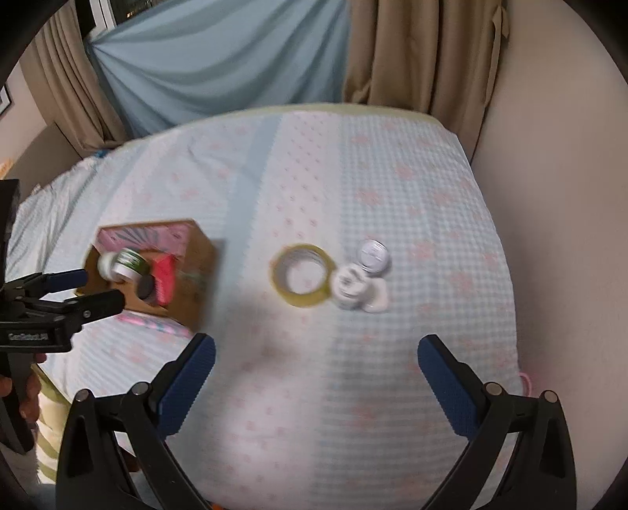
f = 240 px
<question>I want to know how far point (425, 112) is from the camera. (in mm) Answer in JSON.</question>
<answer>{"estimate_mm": 620}</answer>
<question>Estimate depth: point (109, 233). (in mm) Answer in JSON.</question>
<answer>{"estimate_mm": 376}</answer>
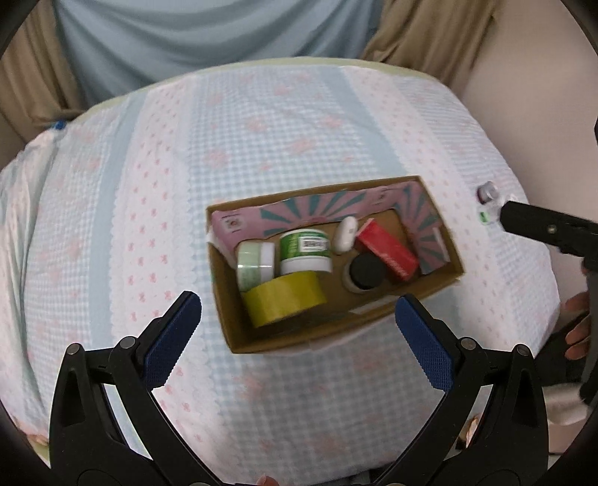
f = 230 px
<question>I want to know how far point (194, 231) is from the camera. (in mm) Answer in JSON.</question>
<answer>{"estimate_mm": 354}</answer>
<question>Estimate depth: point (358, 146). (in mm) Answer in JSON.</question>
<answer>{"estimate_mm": 448}</answer>
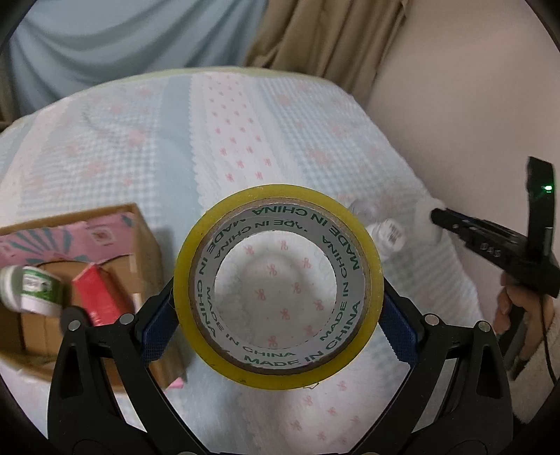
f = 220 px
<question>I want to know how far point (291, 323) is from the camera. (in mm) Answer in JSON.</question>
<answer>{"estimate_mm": 229}</answer>
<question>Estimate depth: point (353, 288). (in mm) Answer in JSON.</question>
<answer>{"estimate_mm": 92}</answer>
